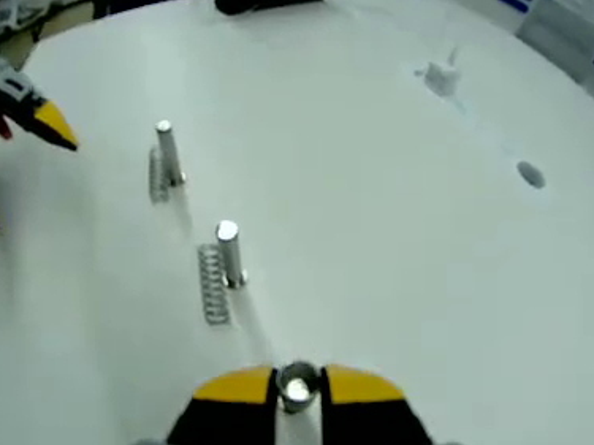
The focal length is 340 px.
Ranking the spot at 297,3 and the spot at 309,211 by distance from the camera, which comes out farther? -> the spot at 297,3
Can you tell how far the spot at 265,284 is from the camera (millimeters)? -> 216 mm
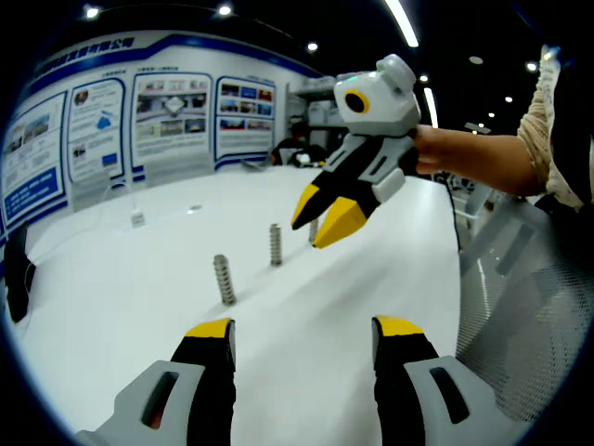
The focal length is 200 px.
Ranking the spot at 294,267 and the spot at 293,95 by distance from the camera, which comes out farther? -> the spot at 293,95
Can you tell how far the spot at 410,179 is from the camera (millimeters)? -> 1206 mm
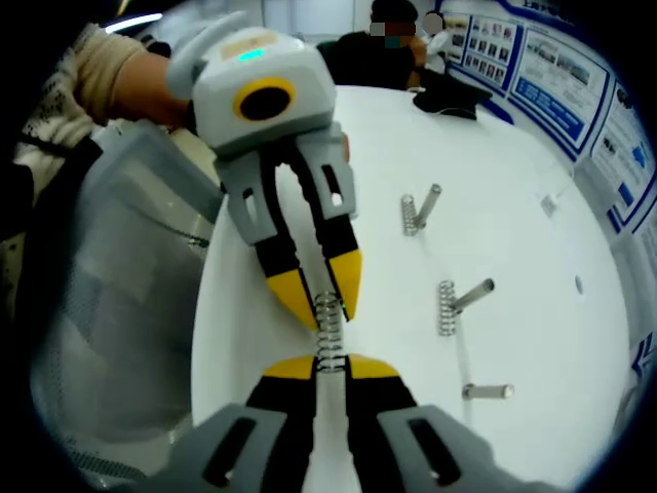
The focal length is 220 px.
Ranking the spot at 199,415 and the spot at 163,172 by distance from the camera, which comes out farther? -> the spot at 163,172
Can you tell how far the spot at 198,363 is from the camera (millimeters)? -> 152 mm
